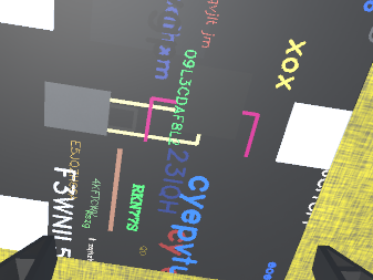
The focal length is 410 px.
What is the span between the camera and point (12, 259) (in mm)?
110

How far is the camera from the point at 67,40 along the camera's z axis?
156 mm

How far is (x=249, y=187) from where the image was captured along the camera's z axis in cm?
18.7

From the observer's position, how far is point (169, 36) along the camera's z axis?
156 millimetres

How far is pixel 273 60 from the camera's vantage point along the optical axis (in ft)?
0.530

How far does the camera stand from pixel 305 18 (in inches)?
6.10

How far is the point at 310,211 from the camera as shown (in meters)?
0.193

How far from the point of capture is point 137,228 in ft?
0.643

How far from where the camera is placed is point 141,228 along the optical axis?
196 mm

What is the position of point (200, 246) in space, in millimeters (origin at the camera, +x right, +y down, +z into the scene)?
(7, 52, 201)
